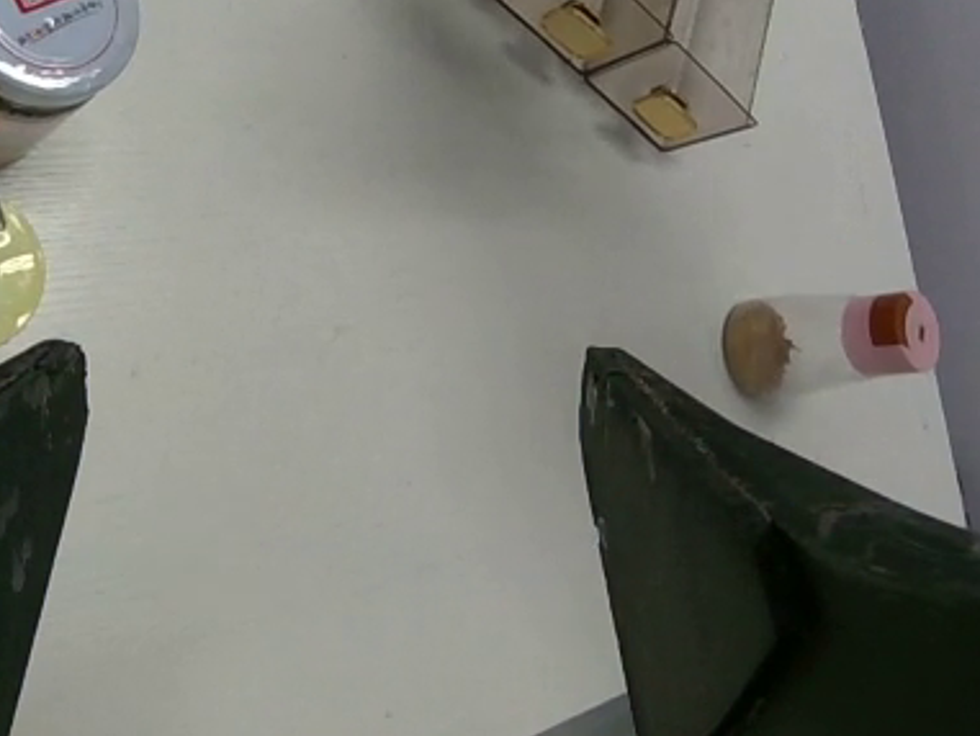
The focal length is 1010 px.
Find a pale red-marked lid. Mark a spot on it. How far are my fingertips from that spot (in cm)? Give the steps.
Where the fingertips would meet: pixel (327, 368), depth ≈ 14.9 cm
Pale red-marked lid: pixel (888, 333), depth ≈ 55.6 cm
Ahead = object depth - fingertip depth = 55.6 - 14.9 = 40.7 cm
Right of the fingertips ≈ 29.6 cm
Down from the fingertips ≈ 2.7 cm
Straight-line distance = sqrt(ahead^2 + right^2 + down^2) = sqrt(40.7^2 + 29.6^2 + 2.7^2) = 50.4 cm
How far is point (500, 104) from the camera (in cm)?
55.3
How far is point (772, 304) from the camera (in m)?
0.632
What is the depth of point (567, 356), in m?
0.549
